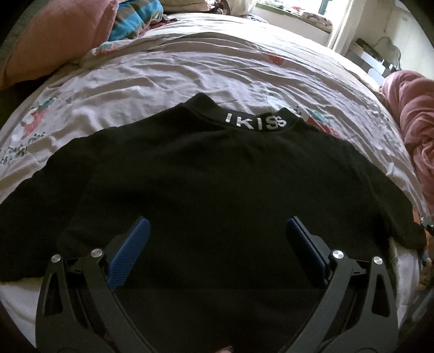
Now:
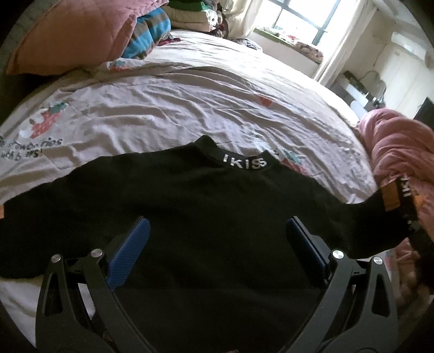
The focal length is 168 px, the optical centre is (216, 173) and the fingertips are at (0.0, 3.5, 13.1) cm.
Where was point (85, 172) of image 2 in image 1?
[59, 160]
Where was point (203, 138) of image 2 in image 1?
[197, 97]
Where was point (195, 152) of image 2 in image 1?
[185, 114]
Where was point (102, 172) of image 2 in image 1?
[75, 156]
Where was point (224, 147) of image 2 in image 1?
[227, 106]
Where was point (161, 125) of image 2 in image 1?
[147, 93]
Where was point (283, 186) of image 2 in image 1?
[312, 151]
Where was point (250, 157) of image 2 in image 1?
[263, 115]
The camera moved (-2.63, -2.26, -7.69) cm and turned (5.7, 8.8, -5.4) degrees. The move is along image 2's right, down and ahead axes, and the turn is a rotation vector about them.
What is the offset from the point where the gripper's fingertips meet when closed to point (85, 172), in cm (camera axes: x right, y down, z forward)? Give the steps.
In image 1: (59, 160)
Lens distortion: too large to triangulate
Estimated depth ≈ 18.3 cm
Right of the camera ≈ -18.5 cm
Down from the camera ≈ 0.0 cm
From the fingertips = (right, down, depth) - fingertips = (-18.5, 0.0, 18.3) - (0.0, 3.5, 13.1) = (-18.5, -3.5, 5.2) cm
Would closing now pinch that exact spot? no
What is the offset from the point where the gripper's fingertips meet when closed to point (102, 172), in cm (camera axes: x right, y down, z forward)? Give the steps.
In image 1: (75, 156)
Lens distortion: too large to triangulate
Estimated depth ≈ 19.4 cm
Right of the camera ≈ -15.8 cm
Down from the camera ≈ -0.1 cm
From the fingertips = (right, down, depth) - fingertips = (-15.8, -0.1, 19.4) - (0.0, 3.5, 13.1) = (-15.8, -3.6, 6.3) cm
Would closing now pinch that exact spot? no
